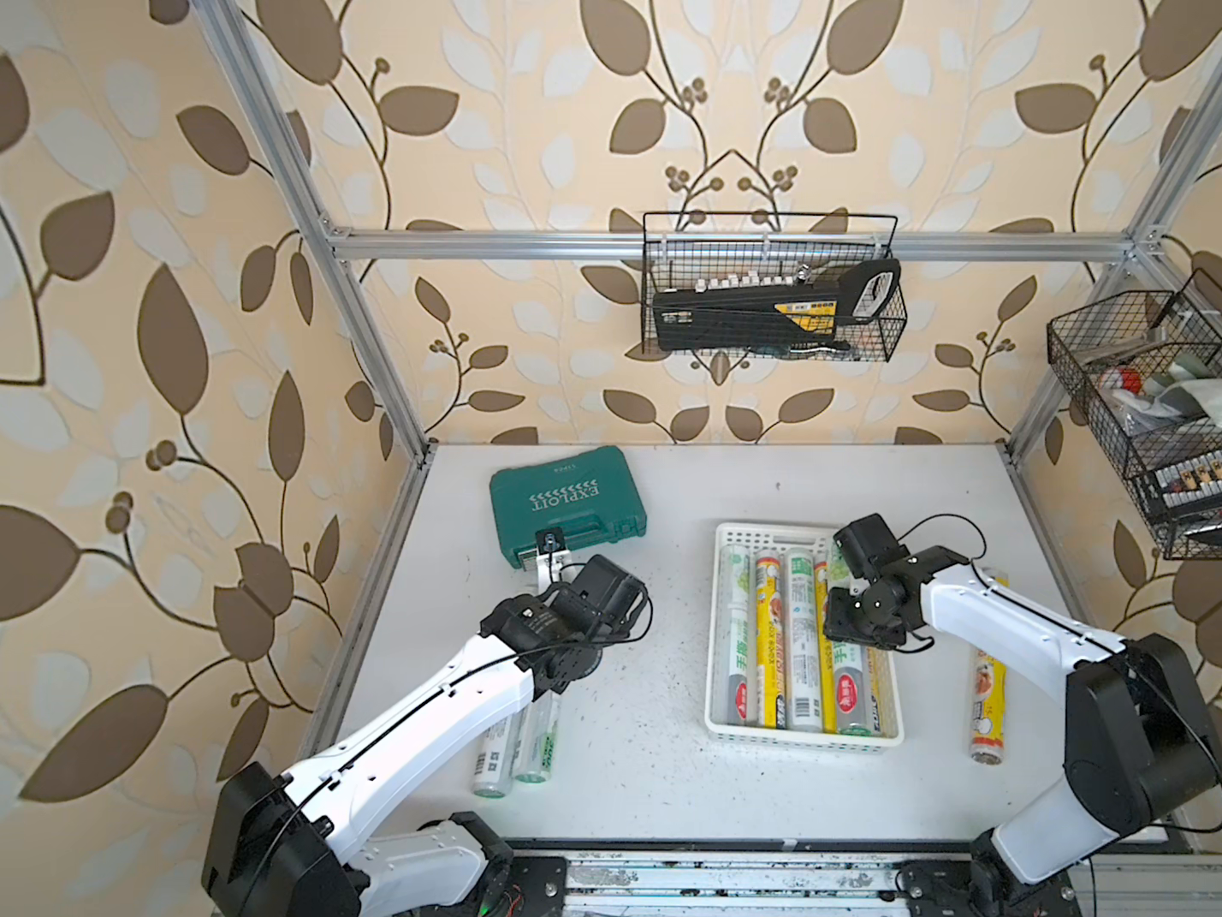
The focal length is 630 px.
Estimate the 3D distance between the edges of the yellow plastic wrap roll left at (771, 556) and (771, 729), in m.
0.275
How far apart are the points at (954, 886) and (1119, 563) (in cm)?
58.1
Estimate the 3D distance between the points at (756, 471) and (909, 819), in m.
0.678
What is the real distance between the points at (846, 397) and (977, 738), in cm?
61.9
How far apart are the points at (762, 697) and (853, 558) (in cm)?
25.3
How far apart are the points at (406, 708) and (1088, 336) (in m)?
0.959
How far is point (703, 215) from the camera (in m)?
0.917
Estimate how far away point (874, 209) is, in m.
0.909
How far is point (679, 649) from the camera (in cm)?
96.2
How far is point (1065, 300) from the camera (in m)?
1.012
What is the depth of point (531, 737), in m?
0.834
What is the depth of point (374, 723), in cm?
46.5
